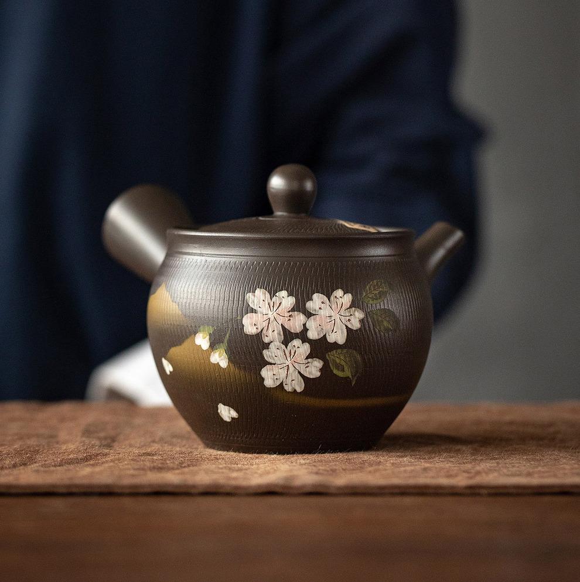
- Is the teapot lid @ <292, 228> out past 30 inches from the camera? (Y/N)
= N
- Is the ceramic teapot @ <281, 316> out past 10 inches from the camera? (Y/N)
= Y
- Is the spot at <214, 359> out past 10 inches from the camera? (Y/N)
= Y
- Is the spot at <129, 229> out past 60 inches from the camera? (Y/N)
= N
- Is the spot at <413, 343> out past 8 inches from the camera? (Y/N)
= Y
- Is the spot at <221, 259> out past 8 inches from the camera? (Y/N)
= Y
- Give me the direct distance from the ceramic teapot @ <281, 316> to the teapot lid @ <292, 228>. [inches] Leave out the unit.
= 1.4
